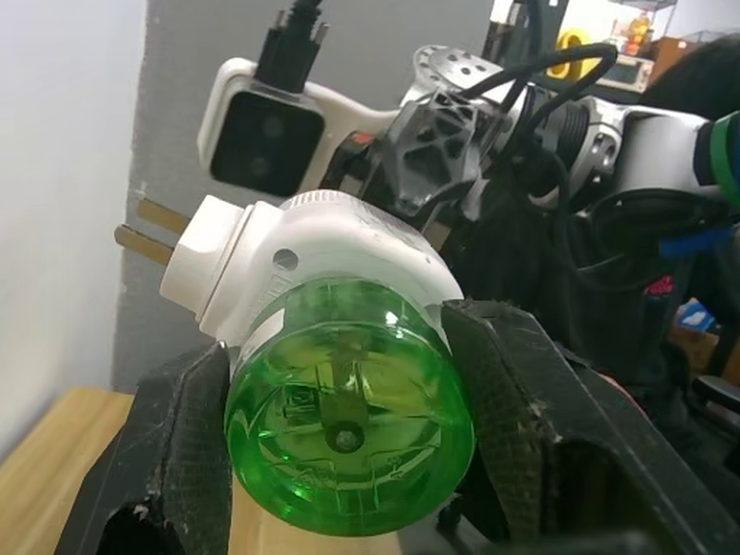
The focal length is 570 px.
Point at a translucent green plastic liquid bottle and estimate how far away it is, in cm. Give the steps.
Position in the image: (347, 421)
Endpoints: (305, 283), (378, 532)
Size in the image = √((378 - 305)² + (532 - 283)²) = 259 px
True size ≈ 4.6 cm
Depth = focal length × true size / size in the image = 570 × 4.6 / 259 = 10.1 cm
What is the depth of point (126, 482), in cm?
6.5
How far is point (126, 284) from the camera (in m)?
0.71
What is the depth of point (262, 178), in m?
0.24
